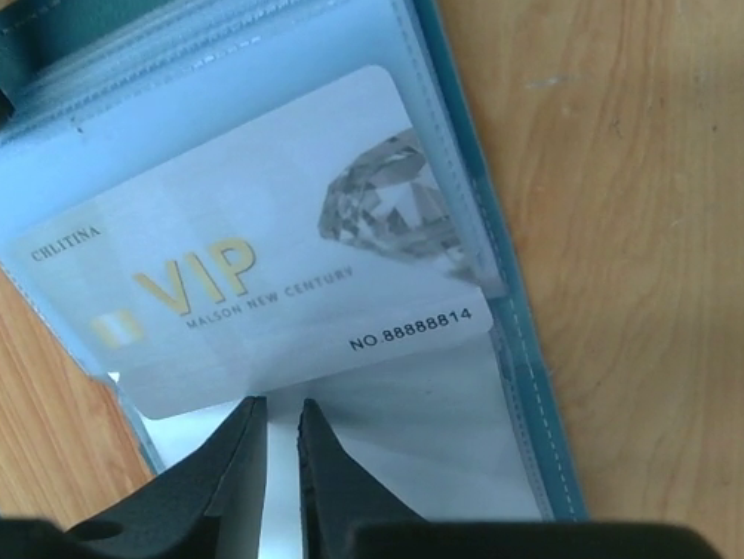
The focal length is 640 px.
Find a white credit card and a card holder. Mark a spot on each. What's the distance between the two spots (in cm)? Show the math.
White credit card: pixel (260, 272), depth ≈ 12.3 cm
Card holder: pixel (237, 143), depth ≈ 11.1 cm
Offset across the image ≈ 2.2 cm
Depth offset = 12.3 - 11.1 = 1.2 cm
Total distance = √(offset across the image² + depth offset²) = √(2.2² + 1.2²) = 2.5 cm
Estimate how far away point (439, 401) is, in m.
0.133
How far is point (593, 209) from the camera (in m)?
0.118
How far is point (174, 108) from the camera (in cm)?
11.0
